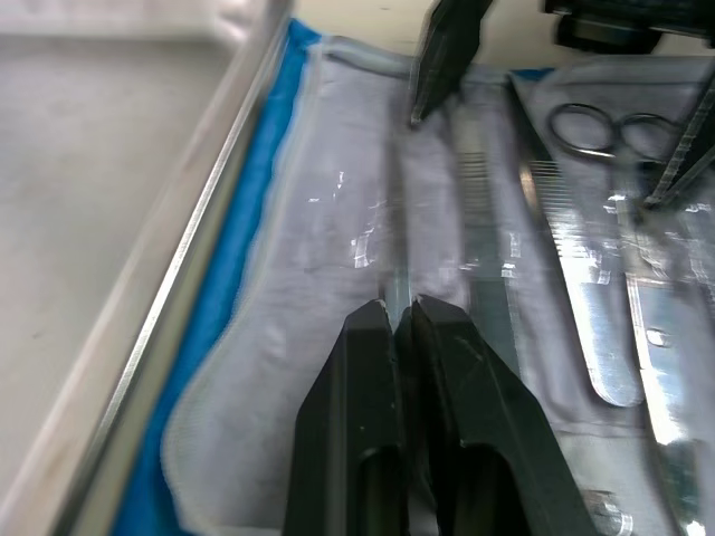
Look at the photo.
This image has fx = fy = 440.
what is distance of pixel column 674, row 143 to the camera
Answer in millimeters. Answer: 114 millimeters
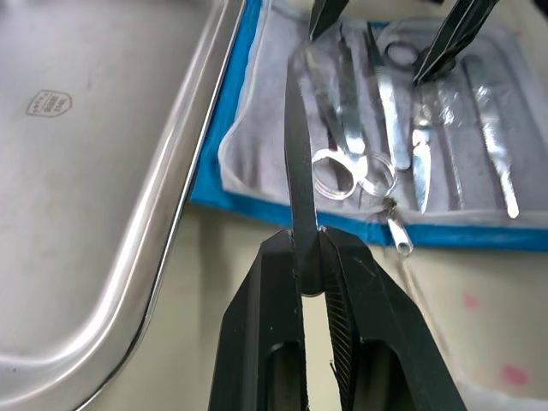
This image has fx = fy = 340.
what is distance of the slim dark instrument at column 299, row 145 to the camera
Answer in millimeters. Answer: 124 millimeters
